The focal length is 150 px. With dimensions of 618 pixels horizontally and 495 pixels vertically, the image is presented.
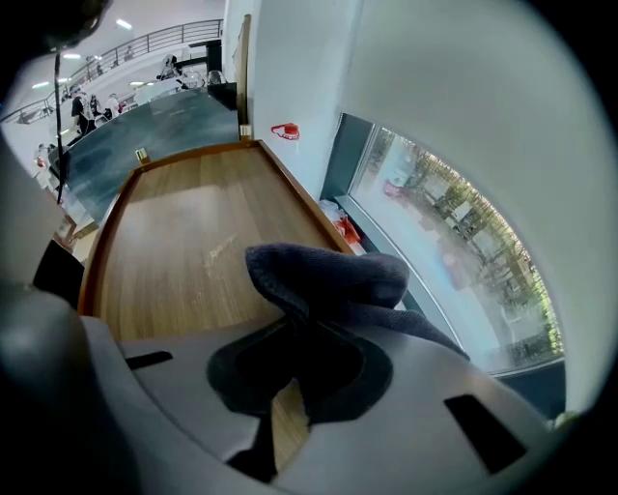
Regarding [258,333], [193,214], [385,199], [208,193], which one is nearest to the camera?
[258,333]

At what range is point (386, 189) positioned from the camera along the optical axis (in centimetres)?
53.7

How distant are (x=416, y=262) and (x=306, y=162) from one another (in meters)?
0.505

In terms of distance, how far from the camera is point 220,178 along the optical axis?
206 mm

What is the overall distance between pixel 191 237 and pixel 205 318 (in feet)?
0.300

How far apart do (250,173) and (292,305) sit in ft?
0.722

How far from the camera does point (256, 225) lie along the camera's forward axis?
16.3cm

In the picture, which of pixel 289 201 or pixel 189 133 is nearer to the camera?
pixel 289 201

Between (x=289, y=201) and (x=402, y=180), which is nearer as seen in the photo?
(x=289, y=201)

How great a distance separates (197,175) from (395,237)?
0.610 metres

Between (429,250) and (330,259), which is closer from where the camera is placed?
(330,259)

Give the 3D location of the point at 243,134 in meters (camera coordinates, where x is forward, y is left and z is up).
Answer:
(0.266, 0.136, 0.240)

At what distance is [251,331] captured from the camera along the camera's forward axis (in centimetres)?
7.2

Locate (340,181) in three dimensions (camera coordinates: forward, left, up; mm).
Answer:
(528, -136, 237)

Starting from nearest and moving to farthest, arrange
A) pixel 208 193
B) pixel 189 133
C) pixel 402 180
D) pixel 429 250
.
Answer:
pixel 208 193, pixel 189 133, pixel 429 250, pixel 402 180

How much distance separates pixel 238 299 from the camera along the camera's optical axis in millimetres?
115

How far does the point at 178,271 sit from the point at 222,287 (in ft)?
0.174

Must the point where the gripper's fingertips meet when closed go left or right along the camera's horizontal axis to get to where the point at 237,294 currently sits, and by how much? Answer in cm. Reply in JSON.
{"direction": "left", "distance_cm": 5.3}

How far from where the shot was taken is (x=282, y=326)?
0.275 feet

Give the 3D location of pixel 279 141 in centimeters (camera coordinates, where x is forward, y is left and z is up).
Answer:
(34.3, 6.9, 27.2)

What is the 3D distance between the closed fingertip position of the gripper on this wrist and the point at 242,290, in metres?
0.051

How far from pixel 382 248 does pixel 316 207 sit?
15.66 inches

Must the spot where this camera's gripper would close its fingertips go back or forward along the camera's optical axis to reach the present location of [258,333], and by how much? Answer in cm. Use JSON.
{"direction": "back", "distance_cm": 3.6}

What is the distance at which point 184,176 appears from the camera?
197 mm

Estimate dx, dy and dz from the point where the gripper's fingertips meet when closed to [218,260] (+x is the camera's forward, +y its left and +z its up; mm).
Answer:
(25, 79, 35)

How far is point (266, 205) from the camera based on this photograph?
0.605 ft

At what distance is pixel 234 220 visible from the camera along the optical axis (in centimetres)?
16.2
